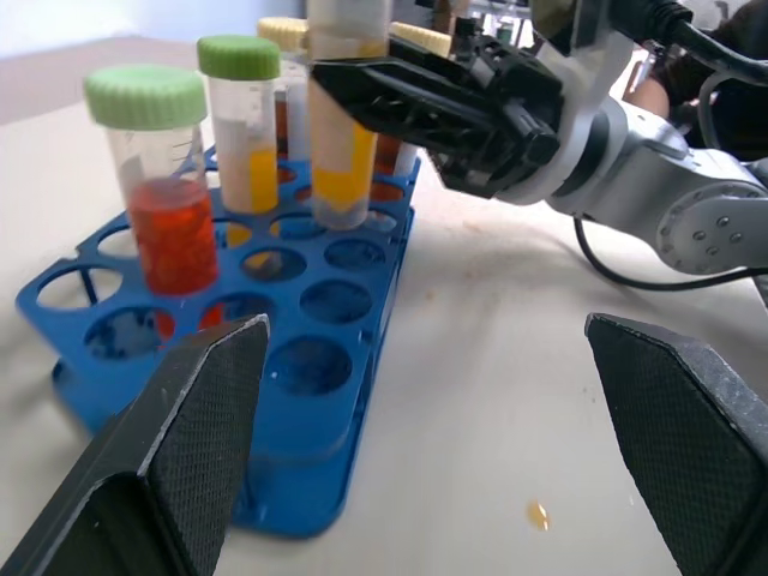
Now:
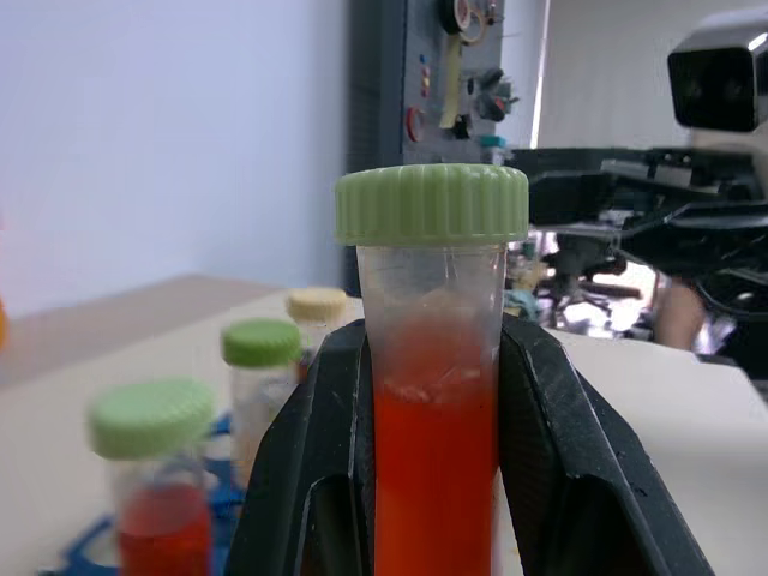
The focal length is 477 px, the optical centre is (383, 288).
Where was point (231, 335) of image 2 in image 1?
[206, 43]
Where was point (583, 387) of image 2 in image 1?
on the gripper
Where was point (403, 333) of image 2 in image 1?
moved
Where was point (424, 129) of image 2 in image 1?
out of view
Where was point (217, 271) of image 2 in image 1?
[161, 36]
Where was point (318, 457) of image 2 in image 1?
on the gripper
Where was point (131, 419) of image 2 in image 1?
[127, 88]
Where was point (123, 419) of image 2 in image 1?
[118, 88]
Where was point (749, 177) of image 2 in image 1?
out of view
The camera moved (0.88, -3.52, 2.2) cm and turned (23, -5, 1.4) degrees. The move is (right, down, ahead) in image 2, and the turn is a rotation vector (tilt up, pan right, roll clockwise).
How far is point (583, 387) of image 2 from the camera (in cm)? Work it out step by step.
In image 1: it moves with the camera, so can't triangulate
Depth by eye ≈ 7.0 cm
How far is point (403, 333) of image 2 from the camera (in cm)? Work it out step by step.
In image 1: it moved, so can't triangulate
Depth by eye ≈ 7.9 cm
